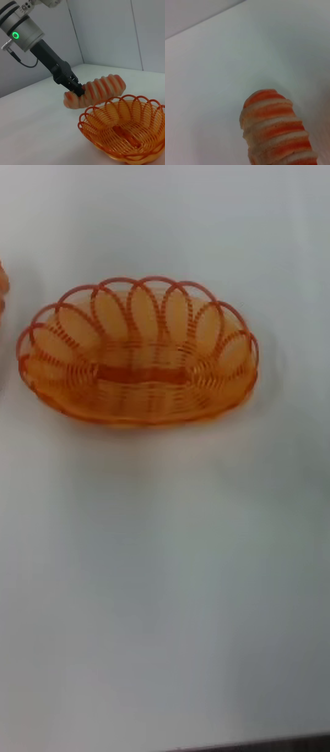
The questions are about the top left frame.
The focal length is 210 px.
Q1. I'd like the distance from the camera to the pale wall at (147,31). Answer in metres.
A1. 0.611 m

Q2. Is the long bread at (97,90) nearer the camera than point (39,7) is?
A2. yep

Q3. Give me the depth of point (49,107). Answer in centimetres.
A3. 62.6 cm

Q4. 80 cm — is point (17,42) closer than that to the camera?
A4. yep

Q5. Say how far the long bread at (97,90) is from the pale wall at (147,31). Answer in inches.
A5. 10.8 in

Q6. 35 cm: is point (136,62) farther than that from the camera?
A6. yep

